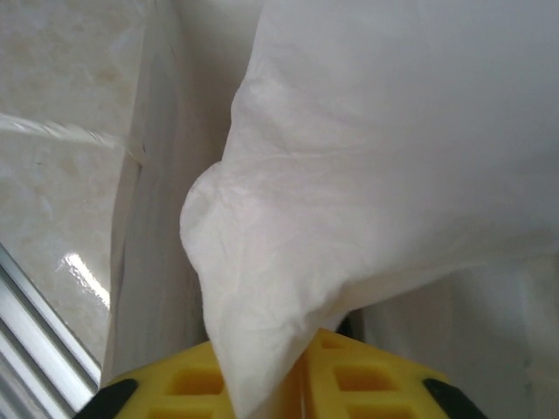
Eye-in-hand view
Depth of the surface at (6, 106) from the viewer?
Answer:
~36.8 cm
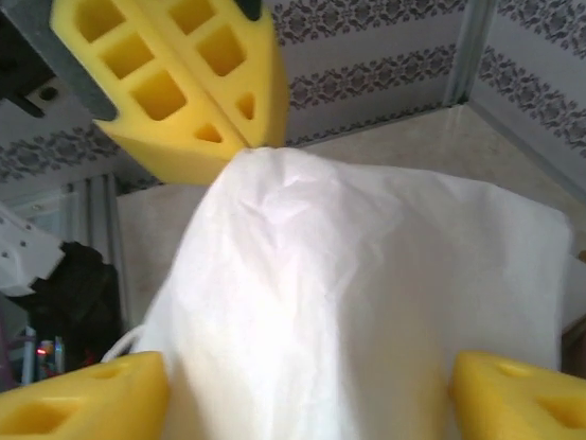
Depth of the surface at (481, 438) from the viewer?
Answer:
~7.8 cm
